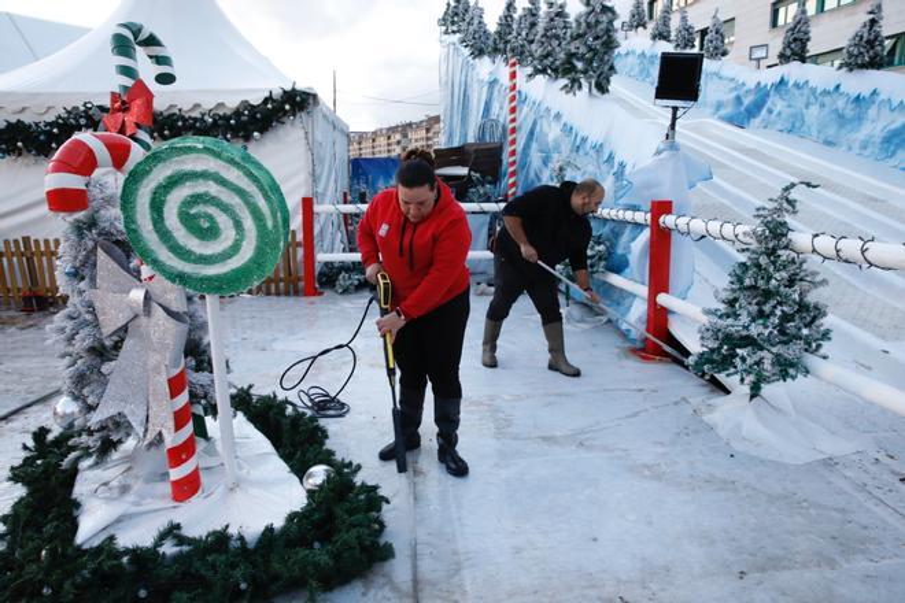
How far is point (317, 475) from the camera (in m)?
2.557
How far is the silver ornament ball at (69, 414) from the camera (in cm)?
249.2
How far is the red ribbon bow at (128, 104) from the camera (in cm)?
252.0
